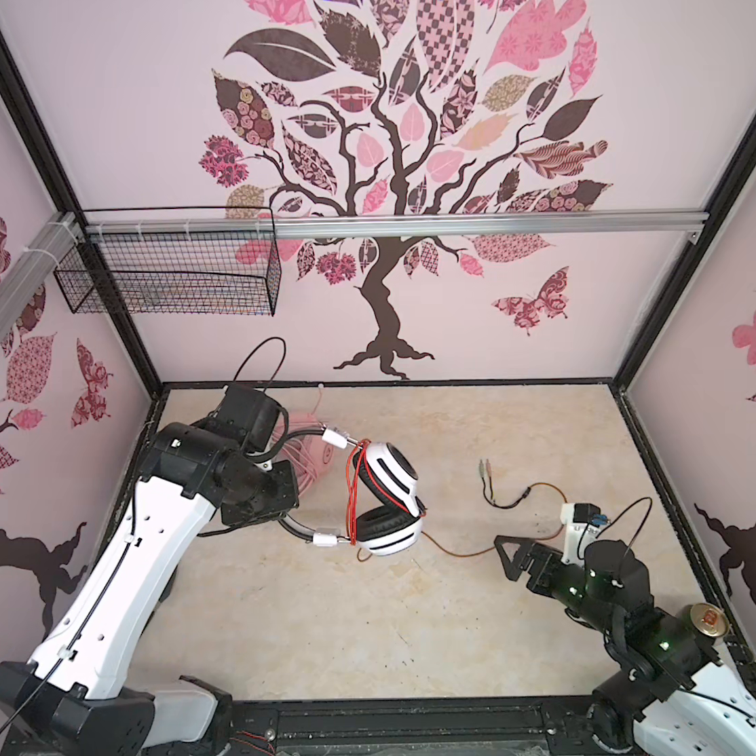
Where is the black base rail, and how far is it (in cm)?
(567, 731), 74.9 cm
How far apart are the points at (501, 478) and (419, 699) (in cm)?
46.5
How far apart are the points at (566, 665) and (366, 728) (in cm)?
34.7
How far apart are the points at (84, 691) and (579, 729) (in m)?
0.703
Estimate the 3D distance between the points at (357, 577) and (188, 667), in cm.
32.1
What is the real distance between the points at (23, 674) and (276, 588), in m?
0.545
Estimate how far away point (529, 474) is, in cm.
107.2
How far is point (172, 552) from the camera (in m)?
0.446
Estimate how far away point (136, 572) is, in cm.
41.8
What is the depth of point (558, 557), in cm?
69.4
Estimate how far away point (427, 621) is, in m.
0.869
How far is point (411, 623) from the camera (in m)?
0.869
